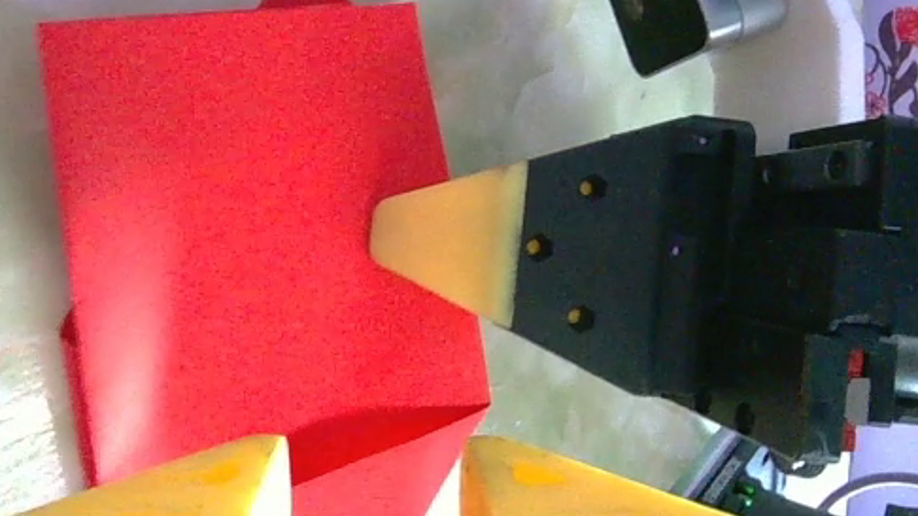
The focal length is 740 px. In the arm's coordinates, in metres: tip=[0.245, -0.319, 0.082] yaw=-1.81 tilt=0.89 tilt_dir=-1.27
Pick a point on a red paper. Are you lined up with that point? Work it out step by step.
Red paper: pixel (233, 146)
Going straight down, the gripper lands at: (125, 325)
Offset right in the image ~ 0.023 m
Offset up in the image ~ 0.035 m
Image right, in the arm's axes = (cos(yaw), sin(yaw)) = (cos(-1.81), sin(-1.81)) = (-0.237, -0.972)
Image up, in the arm's axes = (-sin(yaw), cos(yaw)) = (0.972, -0.237)
Move = offset right * image right + offset up * image up = 0.023 * (-0.237, -0.972) + 0.035 * (0.972, -0.237) = (0.029, -0.031) m
Goal = tip + move = (0.245, -0.319) + (0.029, -0.031) = (0.274, -0.350) m
Distance to move = sqrt(0.029**2 + (-0.031)**2) = 0.042 m
Lined up (within 0.02 m)? 0.042 >= 0.02, so no
